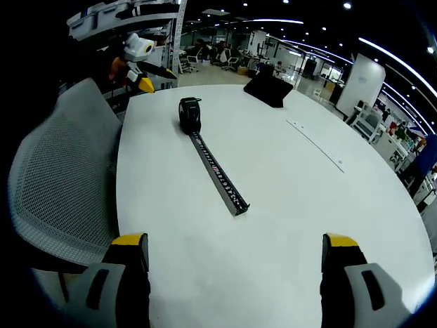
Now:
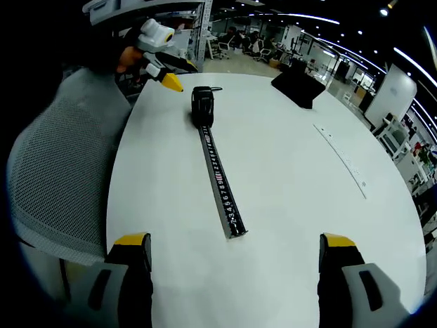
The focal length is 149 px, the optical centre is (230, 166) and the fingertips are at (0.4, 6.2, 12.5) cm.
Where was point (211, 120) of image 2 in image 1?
[198, 126]
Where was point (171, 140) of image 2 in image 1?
[166, 146]
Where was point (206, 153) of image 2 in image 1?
[200, 153]
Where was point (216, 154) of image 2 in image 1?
[209, 152]
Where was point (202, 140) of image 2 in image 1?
[194, 142]
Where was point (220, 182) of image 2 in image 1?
[218, 174]
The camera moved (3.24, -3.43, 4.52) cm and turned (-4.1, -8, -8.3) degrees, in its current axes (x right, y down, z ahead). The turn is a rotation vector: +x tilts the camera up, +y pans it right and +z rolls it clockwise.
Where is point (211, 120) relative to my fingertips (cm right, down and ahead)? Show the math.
In image 1: (198, 126)
Lens distortion: small
With the camera's turn undone = (198, 126) rotated by (4.1, 8, 8.3) degrees = (226, 112)
Shift in x = 226 - 211 = 15 px
Pixels from centre = 226 - 230 = -4 px
Depth = (focal length * move right - pixels from centre * move ahead) / shift = (149 * 3.24 - (-4) * 4.52) / 15 = (482.76 - (-18.08)) / 15 = 500.84 / 15 = 33.4 cm
Right of the camera: about -4.6 cm
Down from the camera: about -10.7 cm
Offset = (right, down, depth) - fingertips = (-4.6, -10.7, 33.4) - (0.4, 6.2, 12.5) = (-5.0, -16.9, 20.9) cm
Between the fingers? no
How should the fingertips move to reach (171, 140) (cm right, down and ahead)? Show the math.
In image 1: (166, 146)
Lens distortion: small
With the camera's turn undone = (166, 146) rotated by (4.1, 8, 8.3) degrees = (193, 129)
Shift in x = 193 - 171 = 22 px
Pixels from centre = 193 - 230 = -37 px
Depth = (focal length * move right - pixels from centre * move ahead) / shift = (149 * 3.24 - (-37) * 4.52) / 22 = (482.76 - (-167.24)) / 22 = 650 / 22 = 29.5 cm
Right of the camera: about -12.6 cm
Down from the camera: about -5.4 cm
Offset = (right, down, depth) - fingertips = (-12.6, -5.4, 29.5) - (0.4, 6.2, 12.5) = (-13.0, -11.6, 17.0) cm
Between the fingers? no
